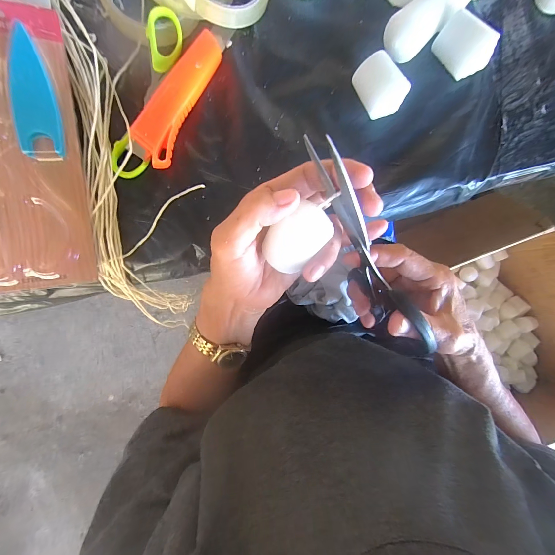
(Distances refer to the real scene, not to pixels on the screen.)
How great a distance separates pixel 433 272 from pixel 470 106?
0.637ft

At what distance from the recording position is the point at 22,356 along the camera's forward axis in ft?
3.252

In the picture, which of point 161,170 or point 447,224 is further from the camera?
point 447,224

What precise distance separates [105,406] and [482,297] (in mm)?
1247

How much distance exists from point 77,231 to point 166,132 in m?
0.119

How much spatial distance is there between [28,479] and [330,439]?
1381mm

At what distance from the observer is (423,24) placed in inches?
9.91

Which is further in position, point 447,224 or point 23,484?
point 23,484

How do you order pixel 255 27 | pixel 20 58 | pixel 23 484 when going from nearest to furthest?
pixel 20 58
pixel 255 27
pixel 23 484

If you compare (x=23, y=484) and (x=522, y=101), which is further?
(x=23, y=484)

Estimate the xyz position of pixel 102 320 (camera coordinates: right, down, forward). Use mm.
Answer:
(-623, 153, 986)

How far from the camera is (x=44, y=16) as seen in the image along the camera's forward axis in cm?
24.2

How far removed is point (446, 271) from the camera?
0.690 ft

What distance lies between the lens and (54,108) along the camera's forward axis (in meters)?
0.240

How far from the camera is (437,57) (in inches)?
10.51

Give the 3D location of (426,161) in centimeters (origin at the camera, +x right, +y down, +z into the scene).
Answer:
(14.6, -11.4, 27.0)

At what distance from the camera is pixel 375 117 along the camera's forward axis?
0.852 ft

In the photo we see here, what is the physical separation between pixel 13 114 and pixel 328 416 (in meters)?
0.345

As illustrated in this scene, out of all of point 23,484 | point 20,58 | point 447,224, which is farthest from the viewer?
point 23,484

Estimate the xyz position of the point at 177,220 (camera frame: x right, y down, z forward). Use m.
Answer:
(-0.096, -0.054, 0.264)

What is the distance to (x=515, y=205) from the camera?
634 mm

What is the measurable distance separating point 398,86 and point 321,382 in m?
0.270

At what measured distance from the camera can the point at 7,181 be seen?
0.227 m
